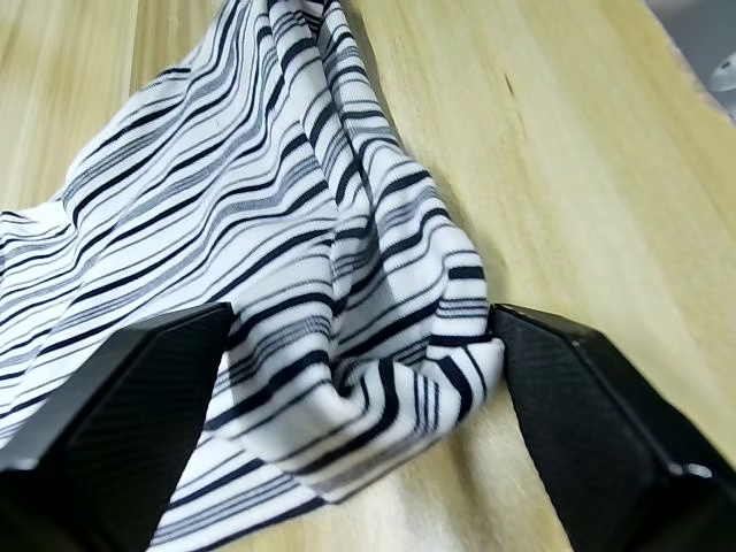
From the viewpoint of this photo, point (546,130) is 110 mm away.
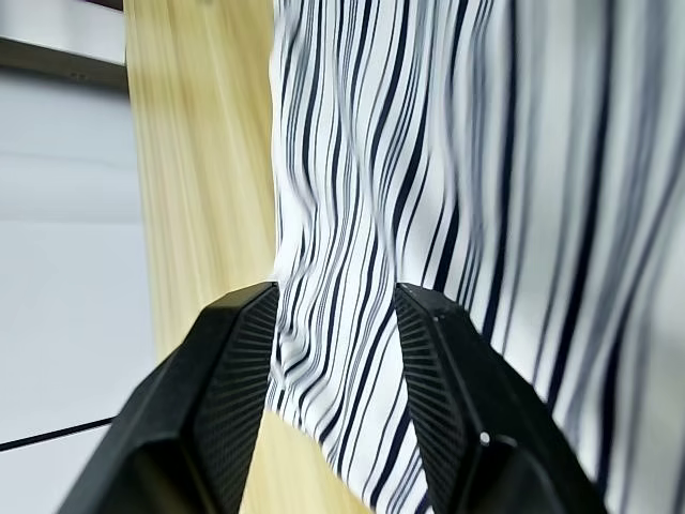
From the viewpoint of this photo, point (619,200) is 82 mm away.
